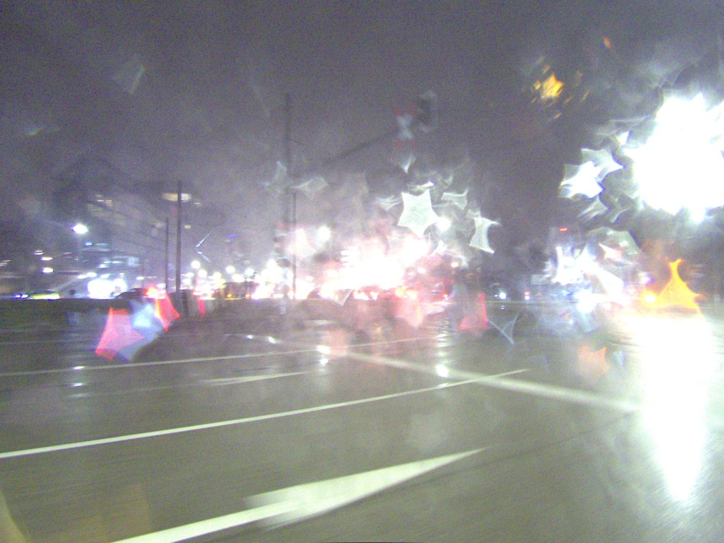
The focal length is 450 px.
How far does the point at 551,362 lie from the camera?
26.5ft

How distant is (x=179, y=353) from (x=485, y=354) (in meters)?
6.14

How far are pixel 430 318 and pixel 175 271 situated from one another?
73.7 ft

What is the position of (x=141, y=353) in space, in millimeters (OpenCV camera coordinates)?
(-4313, 1547, 8858)

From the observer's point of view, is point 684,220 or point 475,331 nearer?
point 475,331

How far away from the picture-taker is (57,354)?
8751 mm

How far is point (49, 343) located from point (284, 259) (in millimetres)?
8572

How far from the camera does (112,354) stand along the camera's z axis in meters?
8.82

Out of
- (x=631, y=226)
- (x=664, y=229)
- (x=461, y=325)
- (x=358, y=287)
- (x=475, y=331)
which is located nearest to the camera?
(x=475, y=331)

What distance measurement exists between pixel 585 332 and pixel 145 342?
11.9m

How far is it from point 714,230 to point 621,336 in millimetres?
26026

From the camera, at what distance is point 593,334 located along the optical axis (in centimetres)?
1266

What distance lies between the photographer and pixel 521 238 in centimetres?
4599

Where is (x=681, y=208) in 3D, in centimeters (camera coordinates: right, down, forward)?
(2554, -485, 3491)

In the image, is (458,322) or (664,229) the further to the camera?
(664,229)

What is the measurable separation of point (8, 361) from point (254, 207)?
10.3 metres

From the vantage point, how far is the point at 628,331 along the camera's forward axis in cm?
1340

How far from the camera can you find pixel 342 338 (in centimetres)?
1126

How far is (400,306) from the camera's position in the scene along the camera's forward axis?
77.9 feet

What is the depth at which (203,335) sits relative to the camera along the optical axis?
11.7 meters

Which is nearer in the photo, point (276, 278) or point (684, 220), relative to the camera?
point (276, 278)

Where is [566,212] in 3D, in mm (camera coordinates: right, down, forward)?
(20559, -5711, 44247)

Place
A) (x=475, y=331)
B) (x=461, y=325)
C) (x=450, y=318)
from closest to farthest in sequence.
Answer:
1. (x=475, y=331)
2. (x=461, y=325)
3. (x=450, y=318)
